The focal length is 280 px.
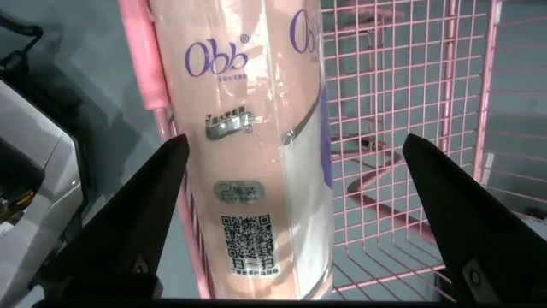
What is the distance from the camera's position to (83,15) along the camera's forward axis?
2.338 ft

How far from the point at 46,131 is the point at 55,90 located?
244 mm

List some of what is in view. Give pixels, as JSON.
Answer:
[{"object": "pink cart", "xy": [137, 51]}, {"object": "peach pack", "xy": [248, 171]}]

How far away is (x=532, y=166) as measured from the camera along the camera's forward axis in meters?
1.231

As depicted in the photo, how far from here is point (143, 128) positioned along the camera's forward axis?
2.684 ft

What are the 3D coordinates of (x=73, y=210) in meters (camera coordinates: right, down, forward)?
(-0.441, 0.125, 0.631)

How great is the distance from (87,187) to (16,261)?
0.726ft

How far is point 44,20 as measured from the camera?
0.699m

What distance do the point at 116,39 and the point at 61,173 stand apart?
377 mm

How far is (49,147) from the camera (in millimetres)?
576

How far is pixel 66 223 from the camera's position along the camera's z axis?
63.6 centimetres

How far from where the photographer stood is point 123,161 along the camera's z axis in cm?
82.5

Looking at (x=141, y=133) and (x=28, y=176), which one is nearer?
(x=28, y=176)

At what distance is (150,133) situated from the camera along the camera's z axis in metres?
0.827

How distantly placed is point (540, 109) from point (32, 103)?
1761 mm

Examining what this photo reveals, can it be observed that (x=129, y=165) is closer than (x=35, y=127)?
No

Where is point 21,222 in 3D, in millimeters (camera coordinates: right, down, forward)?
(-532, 145, 606)
